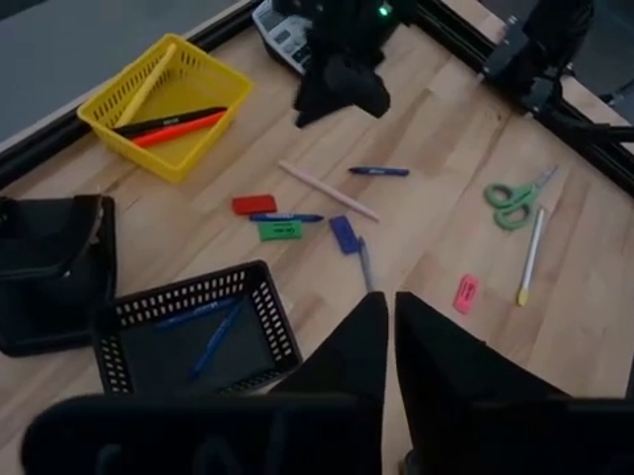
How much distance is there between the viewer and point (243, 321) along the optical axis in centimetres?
44.1

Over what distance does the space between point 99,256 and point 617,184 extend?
2.639ft

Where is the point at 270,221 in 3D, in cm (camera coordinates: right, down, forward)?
(-5.2, -1.9, 49.8)

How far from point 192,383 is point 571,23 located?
683 millimetres

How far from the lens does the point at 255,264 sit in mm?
416

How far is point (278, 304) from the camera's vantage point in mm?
408

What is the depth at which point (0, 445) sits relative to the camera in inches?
14.07

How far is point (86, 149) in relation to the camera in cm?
47.8

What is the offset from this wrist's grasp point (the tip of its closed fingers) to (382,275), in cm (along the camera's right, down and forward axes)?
(5.9, 2.5, 40.4)

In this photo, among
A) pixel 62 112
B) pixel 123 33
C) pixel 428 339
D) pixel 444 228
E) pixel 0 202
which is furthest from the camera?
pixel 123 33

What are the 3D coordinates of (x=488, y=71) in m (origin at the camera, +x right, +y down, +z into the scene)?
(0.292, -0.283, 0.706)

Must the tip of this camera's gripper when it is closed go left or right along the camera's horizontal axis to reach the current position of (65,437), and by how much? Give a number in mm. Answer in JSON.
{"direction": "left", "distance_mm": 41}

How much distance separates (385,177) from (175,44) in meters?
0.297

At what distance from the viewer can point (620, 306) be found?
1.958 feet

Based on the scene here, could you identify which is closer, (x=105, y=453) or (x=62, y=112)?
(x=105, y=453)

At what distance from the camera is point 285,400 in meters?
0.036

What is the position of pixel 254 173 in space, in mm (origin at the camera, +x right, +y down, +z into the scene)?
(-74, -77, 523)

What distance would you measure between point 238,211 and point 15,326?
224mm

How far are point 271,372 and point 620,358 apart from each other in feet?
1.618

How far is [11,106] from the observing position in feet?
4.504

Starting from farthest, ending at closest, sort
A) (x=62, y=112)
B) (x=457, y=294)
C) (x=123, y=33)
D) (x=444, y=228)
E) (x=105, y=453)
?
(x=123, y=33), (x=444, y=228), (x=457, y=294), (x=62, y=112), (x=105, y=453)

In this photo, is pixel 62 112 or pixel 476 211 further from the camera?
pixel 476 211

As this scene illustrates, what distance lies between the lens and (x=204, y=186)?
1.632 feet

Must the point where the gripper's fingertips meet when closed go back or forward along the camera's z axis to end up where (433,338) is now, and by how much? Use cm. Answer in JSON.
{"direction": "back", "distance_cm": 3.2}

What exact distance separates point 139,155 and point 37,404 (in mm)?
239

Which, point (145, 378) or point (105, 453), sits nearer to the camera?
point (105, 453)

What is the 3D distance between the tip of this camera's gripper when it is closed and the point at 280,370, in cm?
31.7
